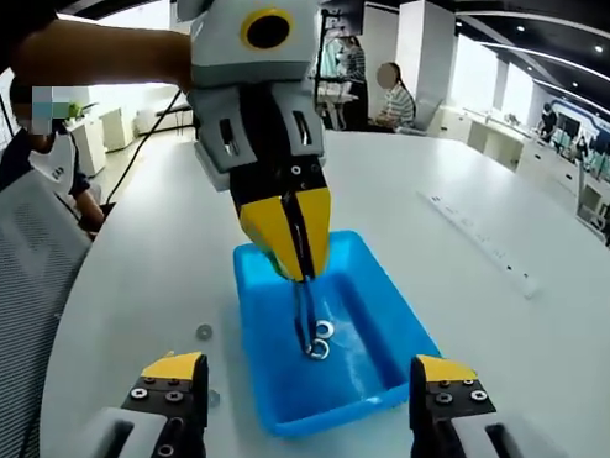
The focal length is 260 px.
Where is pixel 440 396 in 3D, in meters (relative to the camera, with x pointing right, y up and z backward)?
(0.061, -0.075, -0.088)

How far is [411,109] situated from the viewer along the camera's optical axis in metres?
1.933

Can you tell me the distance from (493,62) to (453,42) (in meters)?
1.266

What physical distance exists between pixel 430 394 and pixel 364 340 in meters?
0.121

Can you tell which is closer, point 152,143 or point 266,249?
point 266,249

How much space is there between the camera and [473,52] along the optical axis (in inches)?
126.24

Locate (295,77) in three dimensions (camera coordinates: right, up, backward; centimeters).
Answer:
(-0.7, 10.1, -15.3)

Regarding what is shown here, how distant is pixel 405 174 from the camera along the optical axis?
1.777ft

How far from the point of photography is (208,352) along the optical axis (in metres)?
0.194

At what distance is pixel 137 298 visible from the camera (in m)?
0.233

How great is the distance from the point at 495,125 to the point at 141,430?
365.3 centimetres

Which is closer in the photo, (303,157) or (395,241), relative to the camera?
(303,157)

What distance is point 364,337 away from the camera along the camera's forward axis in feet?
0.696

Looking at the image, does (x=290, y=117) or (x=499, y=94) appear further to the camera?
(x=499, y=94)

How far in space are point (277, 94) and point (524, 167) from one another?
2655 millimetres

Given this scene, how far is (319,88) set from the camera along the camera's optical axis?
192.4 cm

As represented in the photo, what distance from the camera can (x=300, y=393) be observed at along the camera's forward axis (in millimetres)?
169

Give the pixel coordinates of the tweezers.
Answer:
(306, 311)
